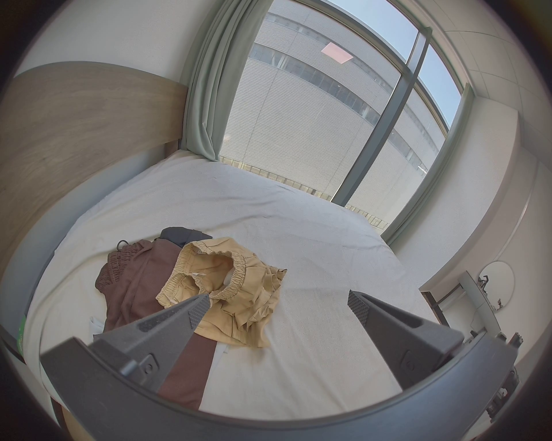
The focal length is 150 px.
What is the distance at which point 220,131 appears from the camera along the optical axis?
952mm

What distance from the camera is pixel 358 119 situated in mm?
1121

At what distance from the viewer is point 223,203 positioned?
663 millimetres

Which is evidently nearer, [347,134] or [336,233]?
[336,233]

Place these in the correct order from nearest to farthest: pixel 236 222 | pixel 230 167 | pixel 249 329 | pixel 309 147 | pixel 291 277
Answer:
pixel 249 329, pixel 291 277, pixel 236 222, pixel 230 167, pixel 309 147

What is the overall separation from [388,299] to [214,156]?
144.2 centimetres

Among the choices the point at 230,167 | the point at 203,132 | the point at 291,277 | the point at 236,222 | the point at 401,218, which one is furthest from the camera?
the point at 401,218

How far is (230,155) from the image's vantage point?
1.18 metres

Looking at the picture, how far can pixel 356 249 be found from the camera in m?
0.86

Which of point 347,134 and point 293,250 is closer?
point 293,250

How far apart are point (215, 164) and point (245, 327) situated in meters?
1.03

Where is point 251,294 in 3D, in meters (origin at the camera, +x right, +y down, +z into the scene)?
(-0.050, 0.150, 0.279)

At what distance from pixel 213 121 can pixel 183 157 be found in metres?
0.33

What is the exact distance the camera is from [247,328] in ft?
0.97

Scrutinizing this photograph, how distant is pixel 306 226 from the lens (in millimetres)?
824

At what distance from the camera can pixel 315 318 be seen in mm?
399

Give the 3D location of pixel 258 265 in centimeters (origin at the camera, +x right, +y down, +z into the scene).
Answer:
(-3.8, 9.7, 31.1)

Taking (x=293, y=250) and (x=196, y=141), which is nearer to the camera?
(x=293, y=250)

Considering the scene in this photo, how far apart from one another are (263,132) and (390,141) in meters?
1.25

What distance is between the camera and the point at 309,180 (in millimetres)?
1447

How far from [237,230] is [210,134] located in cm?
82.0

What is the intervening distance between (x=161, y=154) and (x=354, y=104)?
1637mm

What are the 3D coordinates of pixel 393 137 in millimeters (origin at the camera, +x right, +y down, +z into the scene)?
(1188, -834, 1135)
